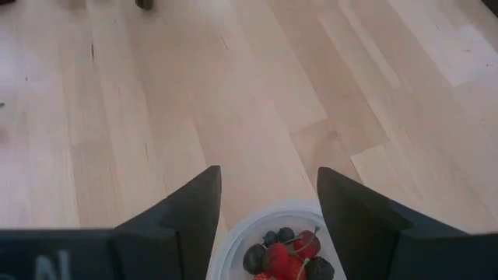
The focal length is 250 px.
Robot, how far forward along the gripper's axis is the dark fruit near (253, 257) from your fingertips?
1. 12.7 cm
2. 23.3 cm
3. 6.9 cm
3
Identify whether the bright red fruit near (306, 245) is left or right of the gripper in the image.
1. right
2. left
1
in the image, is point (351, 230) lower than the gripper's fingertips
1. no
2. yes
2
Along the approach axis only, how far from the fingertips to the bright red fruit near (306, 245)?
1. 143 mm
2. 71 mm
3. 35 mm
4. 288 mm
2
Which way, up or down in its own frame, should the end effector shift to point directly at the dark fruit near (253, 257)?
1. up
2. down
2
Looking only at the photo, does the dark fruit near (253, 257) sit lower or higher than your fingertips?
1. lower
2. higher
1
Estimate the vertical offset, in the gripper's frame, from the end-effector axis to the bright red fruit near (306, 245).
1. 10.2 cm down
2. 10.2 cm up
1
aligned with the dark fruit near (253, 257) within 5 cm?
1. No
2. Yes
1
